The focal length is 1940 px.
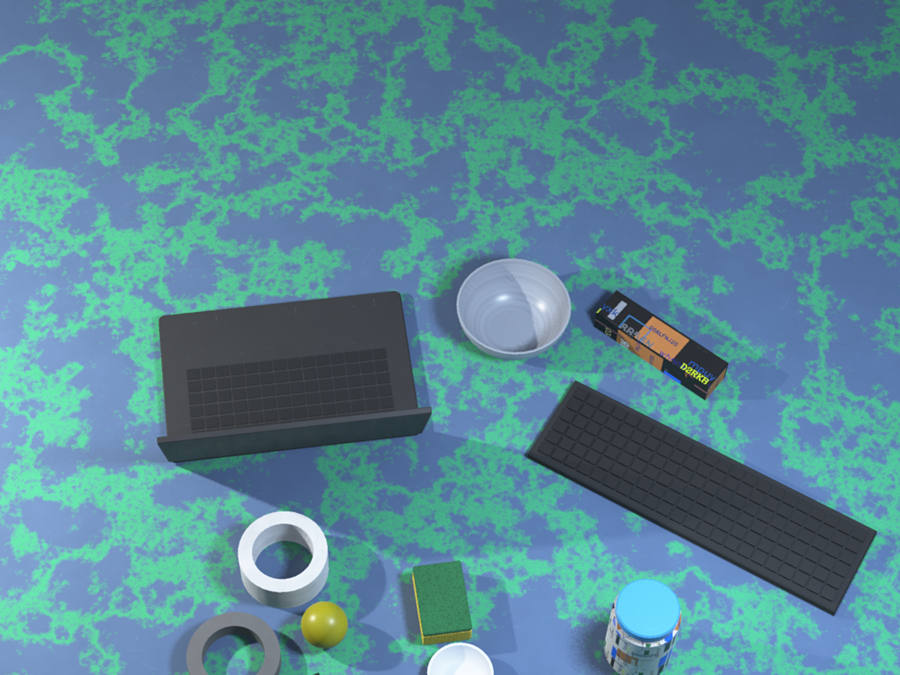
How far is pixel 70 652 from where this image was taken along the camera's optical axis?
92.53 inches

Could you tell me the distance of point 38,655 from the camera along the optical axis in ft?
7.70

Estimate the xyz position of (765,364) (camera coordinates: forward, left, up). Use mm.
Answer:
(2592, -422, -36)

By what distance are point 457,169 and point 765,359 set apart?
518 mm

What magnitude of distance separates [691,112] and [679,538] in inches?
27.26

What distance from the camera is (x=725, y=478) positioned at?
248.2 cm

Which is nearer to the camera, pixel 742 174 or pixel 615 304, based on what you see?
pixel 615 304

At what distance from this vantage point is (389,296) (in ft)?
8.61

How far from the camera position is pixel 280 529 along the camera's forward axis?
241.0cm

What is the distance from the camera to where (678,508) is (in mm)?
2457

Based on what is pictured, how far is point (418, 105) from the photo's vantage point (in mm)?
2818

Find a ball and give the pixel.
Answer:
(324, 625)

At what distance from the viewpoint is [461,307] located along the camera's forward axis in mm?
2579

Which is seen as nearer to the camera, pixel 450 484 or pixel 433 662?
pixel 433 662

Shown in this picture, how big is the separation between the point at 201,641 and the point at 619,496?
0.56 metres

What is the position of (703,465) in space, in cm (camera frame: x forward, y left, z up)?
(248.8, -32.6, -16.4)

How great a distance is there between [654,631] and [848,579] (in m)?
0.31

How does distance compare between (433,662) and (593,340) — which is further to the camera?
(593,340)

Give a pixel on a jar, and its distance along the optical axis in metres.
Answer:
(643, 628), 2.247 metres
